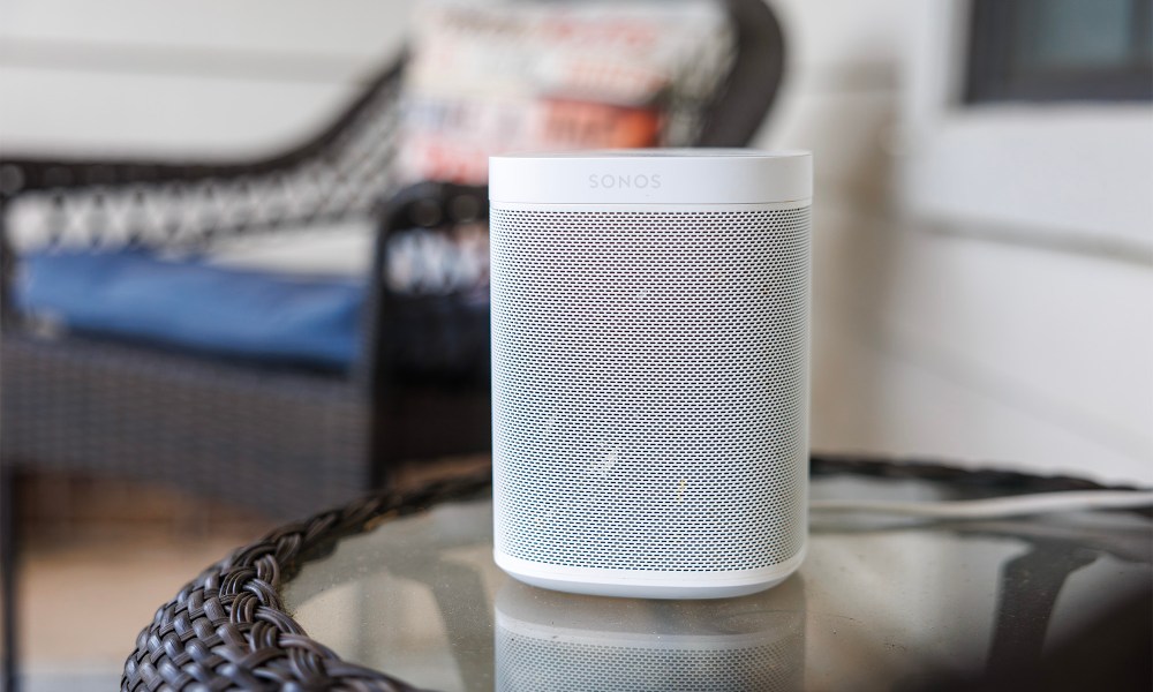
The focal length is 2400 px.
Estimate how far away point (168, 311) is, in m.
1.74
